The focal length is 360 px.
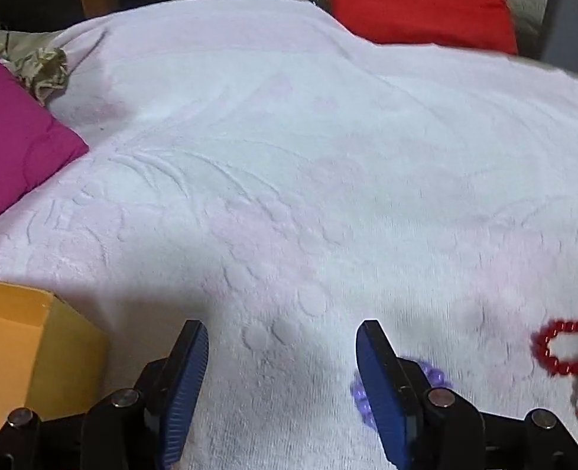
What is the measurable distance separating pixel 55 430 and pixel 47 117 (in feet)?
1.35

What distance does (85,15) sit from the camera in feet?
1.96

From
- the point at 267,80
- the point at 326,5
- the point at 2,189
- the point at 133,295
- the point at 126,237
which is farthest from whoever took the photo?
the point at 326,5

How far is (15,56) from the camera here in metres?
0.47

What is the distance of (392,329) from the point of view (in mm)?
205

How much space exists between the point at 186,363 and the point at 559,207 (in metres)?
0.31

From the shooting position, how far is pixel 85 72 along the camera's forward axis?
412 mm

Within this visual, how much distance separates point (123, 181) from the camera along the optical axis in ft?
1.01

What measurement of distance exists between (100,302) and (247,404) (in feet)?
0.41

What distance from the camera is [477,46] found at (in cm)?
57.1

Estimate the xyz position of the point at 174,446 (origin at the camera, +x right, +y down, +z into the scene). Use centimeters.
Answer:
(-2.7, 5.0, 7.3)

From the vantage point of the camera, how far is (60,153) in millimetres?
349

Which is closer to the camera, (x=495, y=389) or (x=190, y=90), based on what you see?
(x=495, y=389)

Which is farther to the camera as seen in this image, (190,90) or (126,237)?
(190,90)

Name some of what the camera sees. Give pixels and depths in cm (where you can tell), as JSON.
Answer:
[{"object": "purple bracelet", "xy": [437, 378]}, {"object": "pale pink towel", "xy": [280, 185], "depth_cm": 28.5}]

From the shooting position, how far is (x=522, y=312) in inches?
7.76

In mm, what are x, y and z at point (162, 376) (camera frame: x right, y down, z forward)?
(-33, 37, 86)

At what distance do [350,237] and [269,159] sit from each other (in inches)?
4.43
